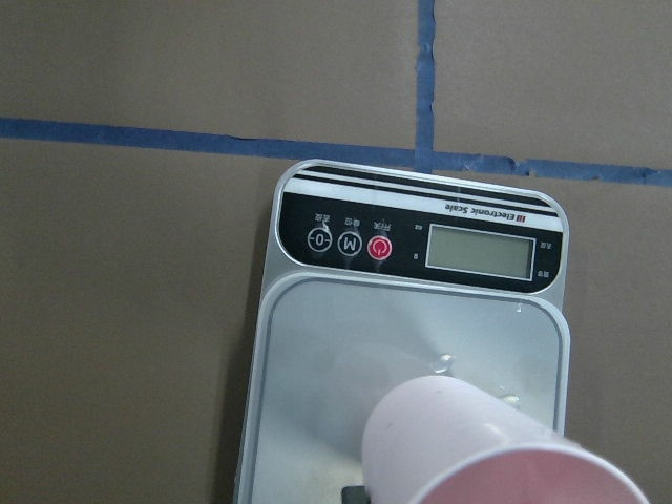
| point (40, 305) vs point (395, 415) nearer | point (395, 415) |
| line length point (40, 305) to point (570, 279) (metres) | 0.27 |
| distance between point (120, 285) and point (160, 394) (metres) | 0.06 |
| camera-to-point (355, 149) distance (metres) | 0.26 |
